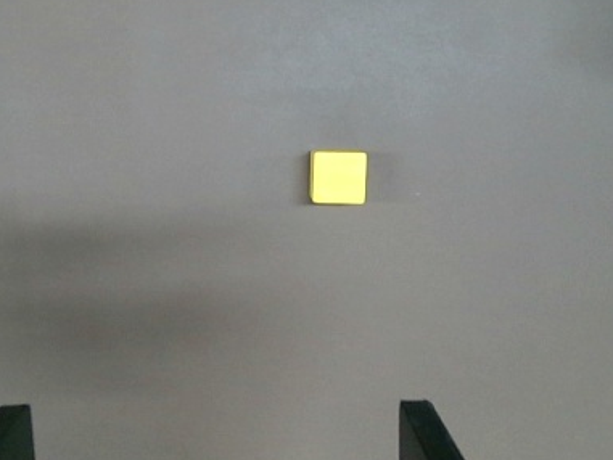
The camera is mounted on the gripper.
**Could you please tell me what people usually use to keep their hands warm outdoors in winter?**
Gloves or mittens

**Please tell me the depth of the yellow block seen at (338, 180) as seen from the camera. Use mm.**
617 mm.

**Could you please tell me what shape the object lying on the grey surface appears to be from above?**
Square with slightly rounded corners

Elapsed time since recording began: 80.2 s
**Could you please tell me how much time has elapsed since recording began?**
80.2 seconds have elapsed since recording began.

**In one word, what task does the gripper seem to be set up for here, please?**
Picking

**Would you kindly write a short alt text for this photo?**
A wrist camera looks down at a small yellow block on a plain grey surface, with dark gripper tips at the bottom edge.

